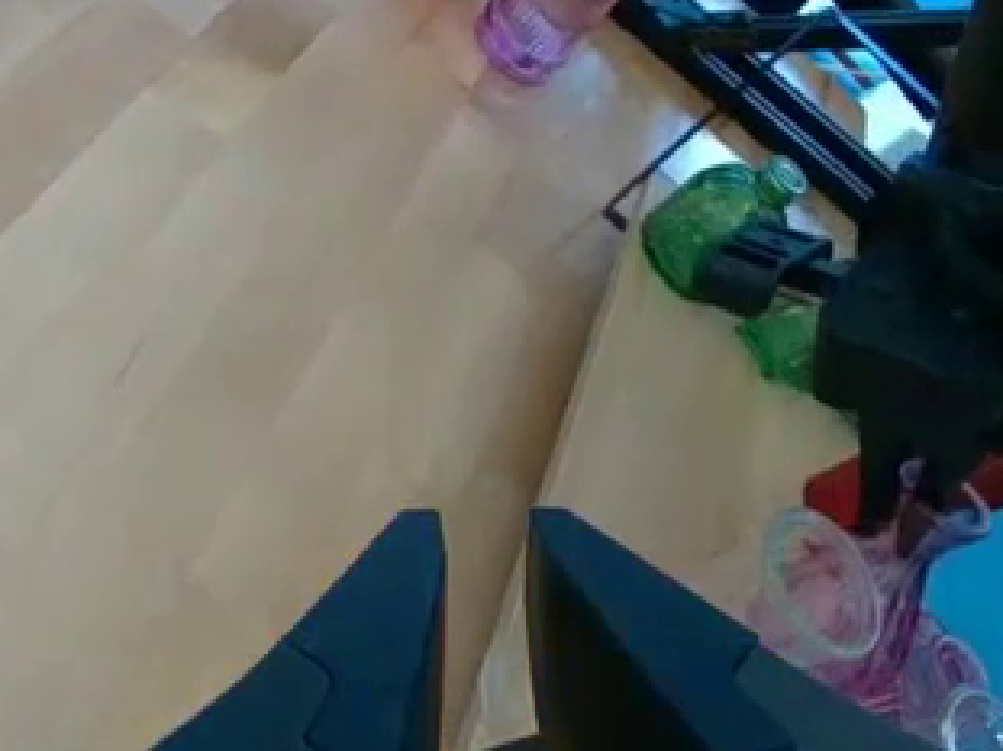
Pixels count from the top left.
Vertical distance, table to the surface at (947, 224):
257 mm
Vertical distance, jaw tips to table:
297 mm
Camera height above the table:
382 mm
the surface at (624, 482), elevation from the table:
46 mm
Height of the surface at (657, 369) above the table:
47 mm
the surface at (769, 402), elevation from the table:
47 mm
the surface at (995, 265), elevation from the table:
262 mm
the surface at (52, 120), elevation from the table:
0 mm
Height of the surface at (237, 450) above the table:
0 mm
